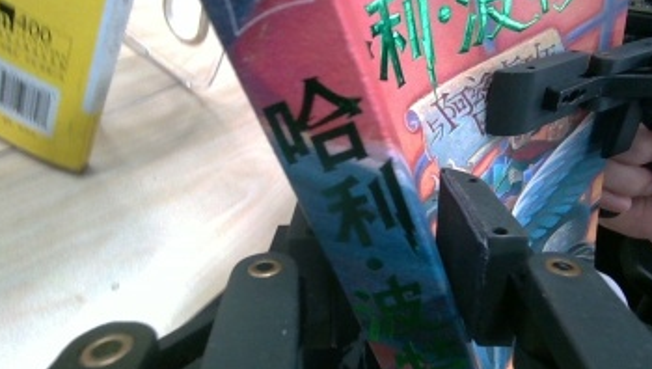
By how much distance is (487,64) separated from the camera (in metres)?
0.13

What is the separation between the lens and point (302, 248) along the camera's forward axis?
8.9cm

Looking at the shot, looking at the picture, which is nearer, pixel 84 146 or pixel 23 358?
pixel 23 358

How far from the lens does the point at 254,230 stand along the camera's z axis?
0.27 metres

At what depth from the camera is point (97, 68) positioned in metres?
0.20

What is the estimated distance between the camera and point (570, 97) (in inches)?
5.50

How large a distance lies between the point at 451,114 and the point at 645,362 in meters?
0.09

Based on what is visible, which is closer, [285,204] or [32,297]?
[32,297]

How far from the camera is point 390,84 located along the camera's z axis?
0.11 m

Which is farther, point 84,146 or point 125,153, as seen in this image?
point 125,153

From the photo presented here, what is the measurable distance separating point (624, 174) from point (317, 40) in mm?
188

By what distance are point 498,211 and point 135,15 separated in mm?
385

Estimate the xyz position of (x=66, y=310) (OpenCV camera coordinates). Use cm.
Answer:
(-11.7, 5.7, 19.1)

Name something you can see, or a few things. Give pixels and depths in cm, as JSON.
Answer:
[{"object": "book", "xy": [367, 140], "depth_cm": 8.6}]

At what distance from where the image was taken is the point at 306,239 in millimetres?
91

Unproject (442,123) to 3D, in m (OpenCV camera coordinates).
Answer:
(0.037, -0.019, 0.125)

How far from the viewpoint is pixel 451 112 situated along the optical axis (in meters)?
0.13

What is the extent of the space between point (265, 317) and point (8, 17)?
0.719 ft
